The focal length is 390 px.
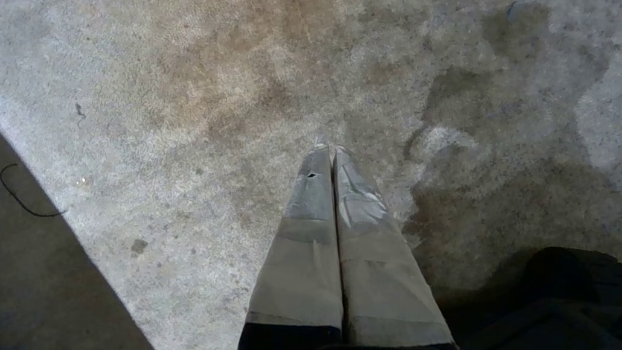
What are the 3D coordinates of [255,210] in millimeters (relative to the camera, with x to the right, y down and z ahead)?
(-73, 45, 501)

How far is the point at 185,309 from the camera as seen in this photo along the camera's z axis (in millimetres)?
533

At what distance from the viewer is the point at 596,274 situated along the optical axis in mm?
420

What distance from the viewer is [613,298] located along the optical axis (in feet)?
1.308

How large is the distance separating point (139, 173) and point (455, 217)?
0.406 metres

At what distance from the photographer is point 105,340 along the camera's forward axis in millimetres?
543

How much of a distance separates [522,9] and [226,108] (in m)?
0.355

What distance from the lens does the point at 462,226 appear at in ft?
1.669

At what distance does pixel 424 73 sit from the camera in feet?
1.521

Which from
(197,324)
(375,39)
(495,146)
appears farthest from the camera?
(197,324)

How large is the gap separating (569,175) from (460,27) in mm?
229

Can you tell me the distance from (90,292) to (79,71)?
0.976 ft

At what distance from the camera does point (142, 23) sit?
1.469ft

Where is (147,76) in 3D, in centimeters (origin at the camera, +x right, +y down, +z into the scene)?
(-19.7, -11.9, 46.1)

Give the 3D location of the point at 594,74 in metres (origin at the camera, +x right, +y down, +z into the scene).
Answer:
(0.327, -0.116, 0.467)

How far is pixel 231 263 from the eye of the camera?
20.37 inches

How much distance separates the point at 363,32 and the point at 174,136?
0.258 metres

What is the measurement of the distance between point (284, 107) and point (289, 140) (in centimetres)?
4.1

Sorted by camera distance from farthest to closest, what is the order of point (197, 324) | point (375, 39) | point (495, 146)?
point (197, 324), point (495, 146), point (375, 39)

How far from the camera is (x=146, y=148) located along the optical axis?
0.482m

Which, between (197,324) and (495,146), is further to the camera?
(197,324)

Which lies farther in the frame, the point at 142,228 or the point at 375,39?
the point at 142,228

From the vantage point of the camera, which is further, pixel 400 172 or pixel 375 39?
pixel 400 172
